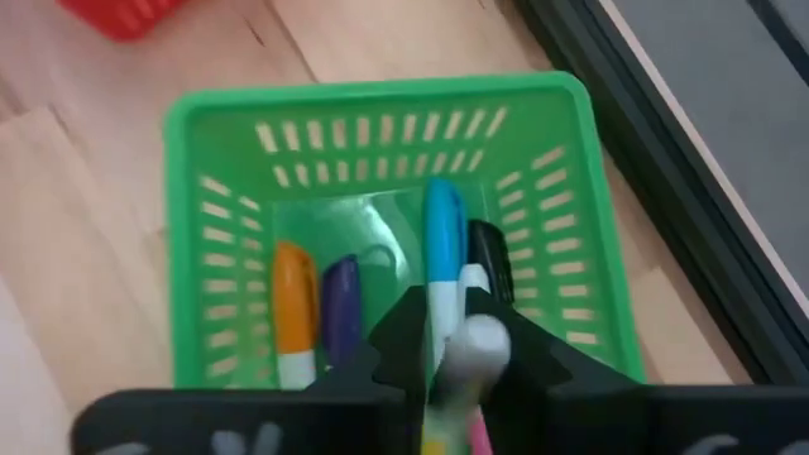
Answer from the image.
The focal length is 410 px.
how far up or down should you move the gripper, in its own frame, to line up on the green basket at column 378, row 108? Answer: 47 millimetres up
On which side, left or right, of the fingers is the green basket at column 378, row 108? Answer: left
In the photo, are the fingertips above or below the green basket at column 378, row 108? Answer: below
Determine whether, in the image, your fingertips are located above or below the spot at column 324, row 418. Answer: above
